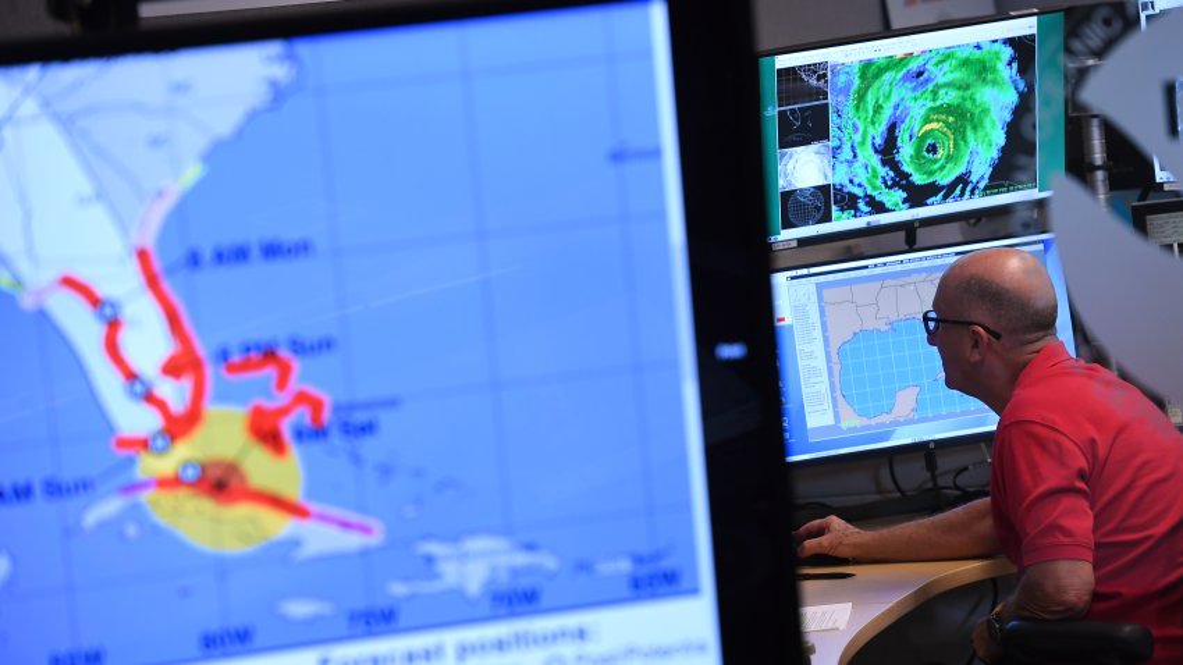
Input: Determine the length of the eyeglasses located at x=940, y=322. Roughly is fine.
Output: 13 cm.
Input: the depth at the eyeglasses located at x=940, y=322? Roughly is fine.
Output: 279 cm.
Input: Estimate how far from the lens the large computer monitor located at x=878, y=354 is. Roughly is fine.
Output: 292 cm.
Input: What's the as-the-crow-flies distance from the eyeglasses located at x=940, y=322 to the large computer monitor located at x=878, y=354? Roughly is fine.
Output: 16 cm.
